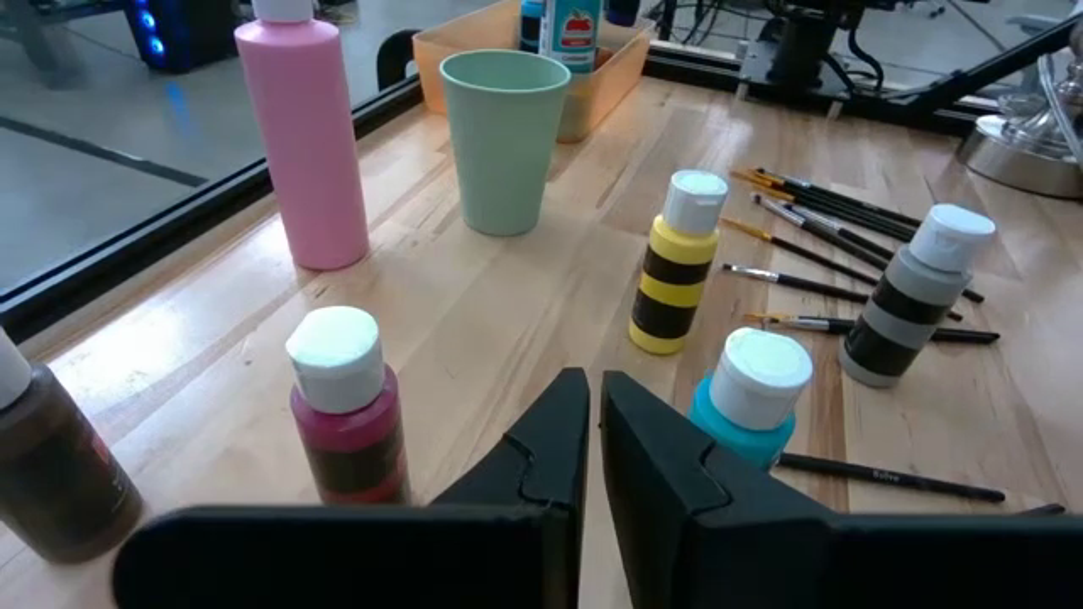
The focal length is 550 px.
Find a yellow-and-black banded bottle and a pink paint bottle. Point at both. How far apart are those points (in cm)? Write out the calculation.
Yellow-and-black banded bottle: pixel (682, 246), depth: about 26.9 cm
Pink paint bottle: pixel (288, 43), depth: about 26.4 cm
Offset across the image: about 21.6 cm
Depth offset = 26.9 - 26.4 = 0.5 cm
Distance = sqrt(offset across the image^2 + depth offset^2) = sqrt(21.6^2 + 0.5^2) = 21.6 cm
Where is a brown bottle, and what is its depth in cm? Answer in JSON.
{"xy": [70, 496], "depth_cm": 18.9}
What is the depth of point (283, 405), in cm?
26.0
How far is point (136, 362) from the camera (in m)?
0.274
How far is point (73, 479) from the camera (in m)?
0.188
